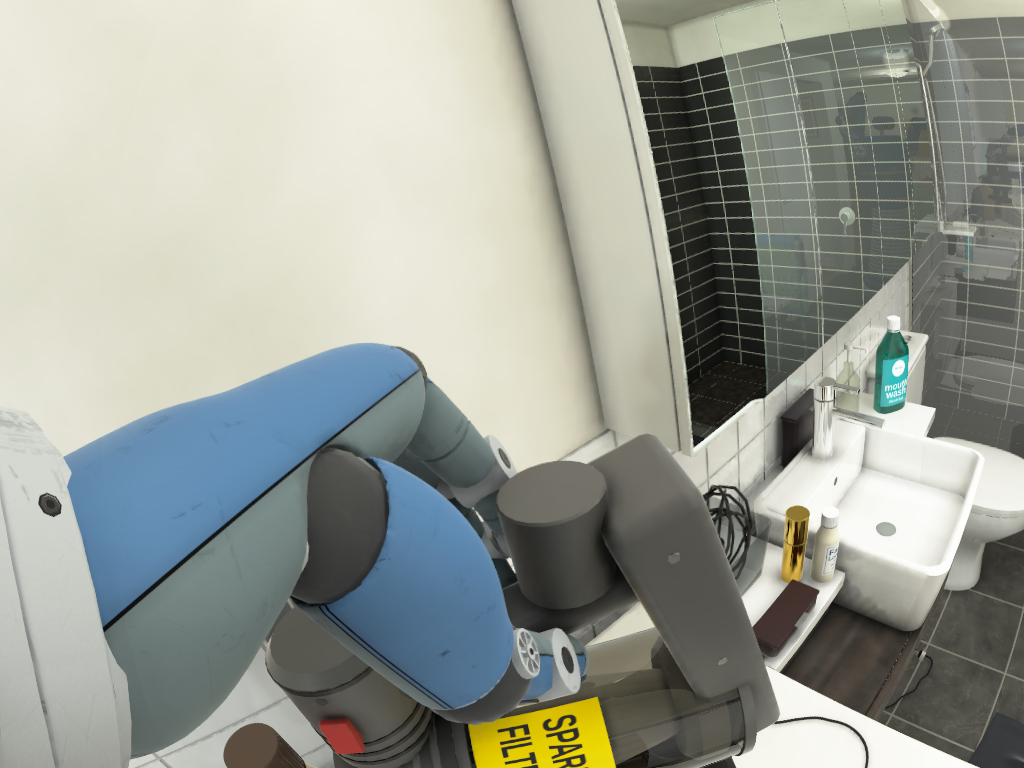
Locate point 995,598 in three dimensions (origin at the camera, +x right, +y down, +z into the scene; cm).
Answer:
(166.0, 73.7, 114.4)

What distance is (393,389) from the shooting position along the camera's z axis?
0.162 m

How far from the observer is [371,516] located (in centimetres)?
11.1

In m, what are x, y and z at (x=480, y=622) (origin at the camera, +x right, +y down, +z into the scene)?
(-0.008, 0.062, 0.127)

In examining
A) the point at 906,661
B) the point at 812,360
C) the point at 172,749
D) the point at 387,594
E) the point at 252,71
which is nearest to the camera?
the point at 387,594

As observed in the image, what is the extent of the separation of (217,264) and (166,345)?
8.0 cm

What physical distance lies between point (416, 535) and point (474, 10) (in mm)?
557

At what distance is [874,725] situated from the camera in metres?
0.415

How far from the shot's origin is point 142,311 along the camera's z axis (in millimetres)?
352

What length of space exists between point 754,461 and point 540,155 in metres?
0.723

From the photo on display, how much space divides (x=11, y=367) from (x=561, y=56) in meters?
0.590

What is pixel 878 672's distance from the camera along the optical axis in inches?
23.42

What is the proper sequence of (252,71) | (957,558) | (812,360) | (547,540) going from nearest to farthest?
(547,540) < (252,71) < (812,360) < (957,558)

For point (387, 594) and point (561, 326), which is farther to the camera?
point (561, 326)

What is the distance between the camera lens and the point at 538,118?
0.535 metres

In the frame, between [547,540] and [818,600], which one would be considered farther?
[818,600]

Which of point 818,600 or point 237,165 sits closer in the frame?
point 237,165

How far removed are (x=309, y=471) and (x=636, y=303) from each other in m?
0.478

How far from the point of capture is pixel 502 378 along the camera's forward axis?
57.1 cm

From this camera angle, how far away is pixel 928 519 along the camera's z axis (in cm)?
77.7

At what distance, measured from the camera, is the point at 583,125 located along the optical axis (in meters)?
0.491

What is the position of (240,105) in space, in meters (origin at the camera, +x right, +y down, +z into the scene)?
(-0.232, -0.238, 0.363)

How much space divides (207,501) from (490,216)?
1.606ft
